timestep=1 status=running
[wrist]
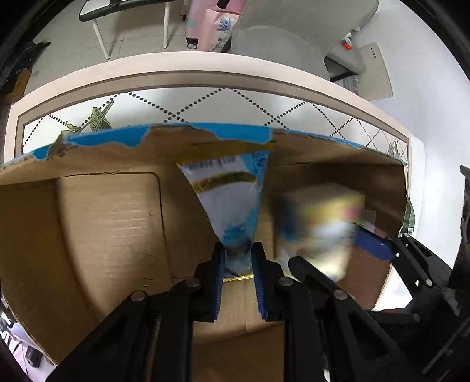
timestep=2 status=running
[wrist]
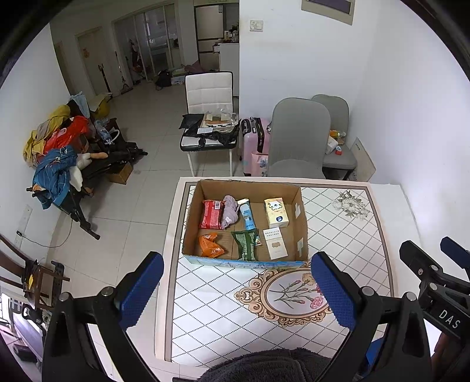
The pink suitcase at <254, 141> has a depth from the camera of 125.0cm.
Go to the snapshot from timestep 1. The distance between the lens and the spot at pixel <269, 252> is 19.1cm.
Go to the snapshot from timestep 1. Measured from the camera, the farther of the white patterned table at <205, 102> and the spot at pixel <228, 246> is the white patterned table at <205, 102>.
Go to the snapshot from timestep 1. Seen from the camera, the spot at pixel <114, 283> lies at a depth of 14.3cm.
